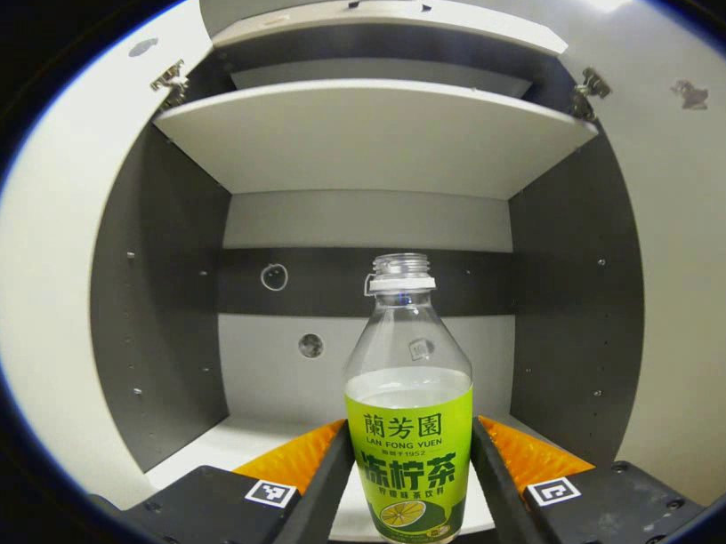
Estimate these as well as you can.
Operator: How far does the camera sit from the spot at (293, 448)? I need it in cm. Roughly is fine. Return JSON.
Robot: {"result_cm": 10}
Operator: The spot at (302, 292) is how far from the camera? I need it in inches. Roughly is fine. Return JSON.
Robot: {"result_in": 13}
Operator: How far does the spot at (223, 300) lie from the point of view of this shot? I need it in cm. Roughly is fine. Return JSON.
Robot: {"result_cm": 33}
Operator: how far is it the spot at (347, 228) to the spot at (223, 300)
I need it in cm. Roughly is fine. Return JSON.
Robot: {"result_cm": 19}
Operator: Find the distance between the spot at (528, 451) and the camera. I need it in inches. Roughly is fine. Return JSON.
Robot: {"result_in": 3}
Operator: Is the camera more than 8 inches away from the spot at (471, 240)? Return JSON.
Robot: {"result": true}
